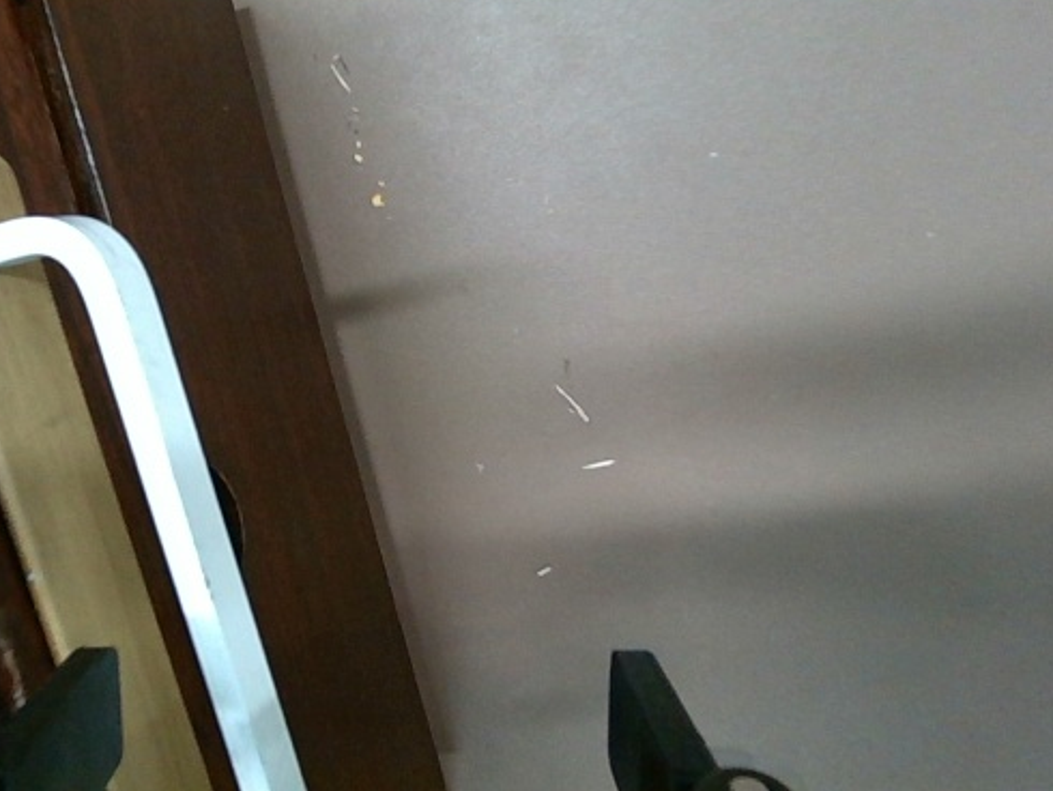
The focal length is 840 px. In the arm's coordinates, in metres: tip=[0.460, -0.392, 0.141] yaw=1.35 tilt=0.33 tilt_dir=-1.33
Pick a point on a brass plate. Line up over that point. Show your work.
Brass plate: at (3, 476)
Going straight down, the gripper lands at: (513, 433)
Gap right in the image ≈ -0.067 m
Gap up in the image ≈ 0.041 m, ignoring height (the point only appears below the landing spot because of the viewpoint)
Image right, in the arm's axes = (cos(yaw), sin(yaw)) = (cos(1.35), sin(1.35)) = (0.219, 0.976)
Image up, in the arm's axes = (-sin(yaw), cos(yaw)) = (-0.976, 0.219)
Move = gap right × image right + gap up × image up = -0.067 × (0.219, 0.976) + 0.041 × (-0.976, 0.219) = (-0.055, -0.056) m
Target = tip + move = (0.460, -0.392) + (-0.055, -0.056) = (0.405, -0.448) m
Length of the move = √((-0.055)² + (-0.056)²) = 0.078 m
Lined up already (within 0.02 m)? 0.078 ≥ 0.02, so no
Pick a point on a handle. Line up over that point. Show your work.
Handle: at (164, 452)
Going straight down, the gripper lands at: (513, 433)
Gap right in the image ≈ -0.038 m
Gap up in the image ≈ 0.045 m, ignoring height (the point only appears below the landing spot because of the viewpoint)
Image right, in the arm's axes = (cos(yaw), sin(yaw)) = (cos(1.35), sin(1.35)) = (0.219, 0.976)
Image up, in the arm's axes = (-sin(yaw), cos(yaw)) = (-0.976, 0.219)
Move = gap right × image right + gap up × image up = -0.038 × (0.219, 0.976) + 0.045 × (-0.976, 0.219) = (-0.052, -0.027) m
Target = tip + move = (0.460, -0.392) + (-0.052, -0.027) = (0.408, -0.419) m
Length of the move = √((-0.052)² + (-0.027)²) = 0.059 m
Lined up already (within 0.02 m)? 0.059 ≥ 0.02, so no
